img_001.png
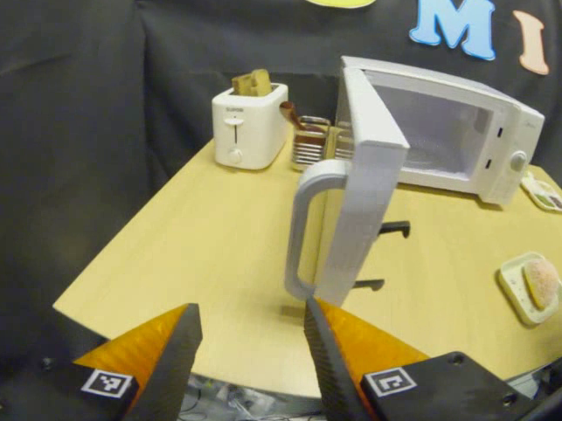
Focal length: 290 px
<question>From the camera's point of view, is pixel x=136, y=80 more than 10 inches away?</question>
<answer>yes</answer>
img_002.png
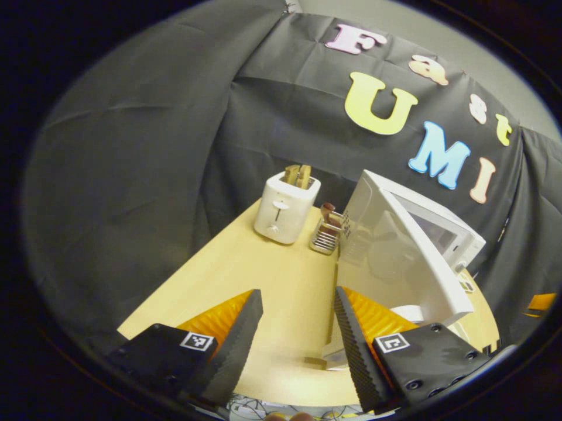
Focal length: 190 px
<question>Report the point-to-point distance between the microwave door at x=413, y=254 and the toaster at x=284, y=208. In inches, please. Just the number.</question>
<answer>13.0</answer>
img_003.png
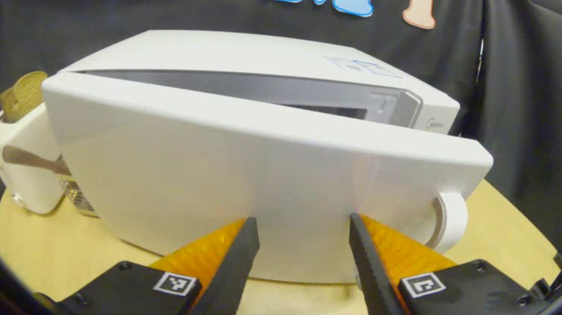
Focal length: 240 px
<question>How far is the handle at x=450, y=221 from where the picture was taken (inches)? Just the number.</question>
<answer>5.1</answer>
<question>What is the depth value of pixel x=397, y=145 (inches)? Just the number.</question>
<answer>4.7</answer>
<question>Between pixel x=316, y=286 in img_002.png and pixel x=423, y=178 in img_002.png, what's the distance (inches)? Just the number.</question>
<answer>33.6</answer>
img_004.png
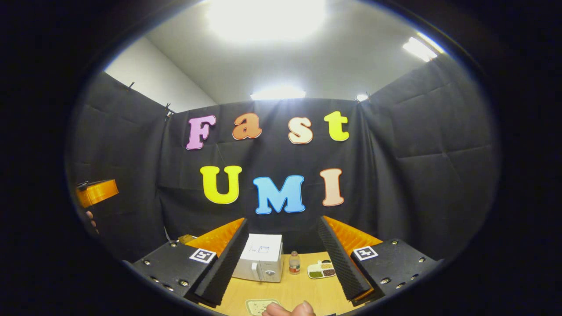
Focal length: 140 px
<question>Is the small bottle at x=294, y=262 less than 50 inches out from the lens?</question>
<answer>yes</answer>
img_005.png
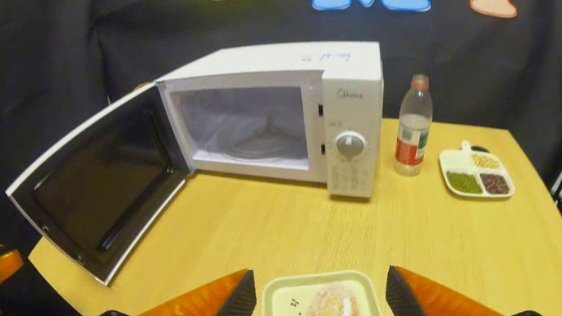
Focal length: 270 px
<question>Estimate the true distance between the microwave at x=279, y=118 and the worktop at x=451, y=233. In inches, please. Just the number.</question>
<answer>19.7</answer>
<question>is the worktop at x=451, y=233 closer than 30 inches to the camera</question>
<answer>yes</answer>
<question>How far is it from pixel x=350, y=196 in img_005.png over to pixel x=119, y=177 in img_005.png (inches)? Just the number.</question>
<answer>16.6</answer>
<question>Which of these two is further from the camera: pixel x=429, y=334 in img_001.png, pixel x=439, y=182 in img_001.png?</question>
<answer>pixel x=439, y=182 in img_001.png</answer>
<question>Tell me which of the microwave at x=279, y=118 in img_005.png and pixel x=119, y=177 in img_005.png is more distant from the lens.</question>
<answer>microwave at x=279, y=118 in img_005.png</answer>
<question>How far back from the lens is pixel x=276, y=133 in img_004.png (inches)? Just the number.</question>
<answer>39.0</answer>
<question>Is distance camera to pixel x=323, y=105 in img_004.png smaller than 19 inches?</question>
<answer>no</answer>
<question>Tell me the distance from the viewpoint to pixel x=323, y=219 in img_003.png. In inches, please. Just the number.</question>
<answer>6.3</answer>
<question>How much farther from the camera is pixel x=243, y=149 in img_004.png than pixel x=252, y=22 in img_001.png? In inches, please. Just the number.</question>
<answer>10.2</answer>
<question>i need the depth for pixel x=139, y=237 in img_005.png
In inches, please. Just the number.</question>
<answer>16.7</answer>
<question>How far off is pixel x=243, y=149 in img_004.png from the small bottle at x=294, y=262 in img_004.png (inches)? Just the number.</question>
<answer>34.3</answer>
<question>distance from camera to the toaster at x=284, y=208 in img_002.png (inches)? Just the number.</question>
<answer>18.2</answer>
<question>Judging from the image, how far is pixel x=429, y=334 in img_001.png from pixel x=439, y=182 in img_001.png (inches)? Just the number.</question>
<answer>15.0</answer>
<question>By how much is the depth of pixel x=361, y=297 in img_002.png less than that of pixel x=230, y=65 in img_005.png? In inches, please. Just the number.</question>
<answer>14.0</answer>
